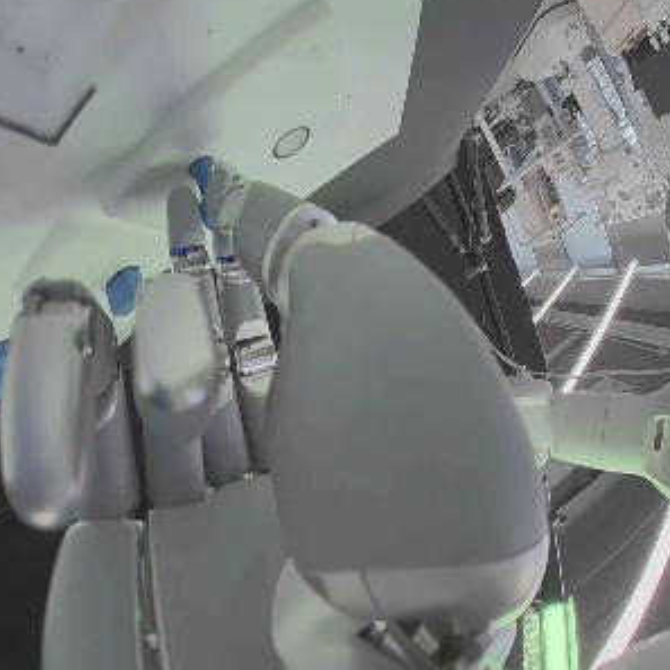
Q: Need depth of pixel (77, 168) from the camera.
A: ~76 mm
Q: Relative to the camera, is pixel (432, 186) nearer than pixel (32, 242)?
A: No
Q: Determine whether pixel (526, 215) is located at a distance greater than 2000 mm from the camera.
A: Yes
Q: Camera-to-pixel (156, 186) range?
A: ~112 mm
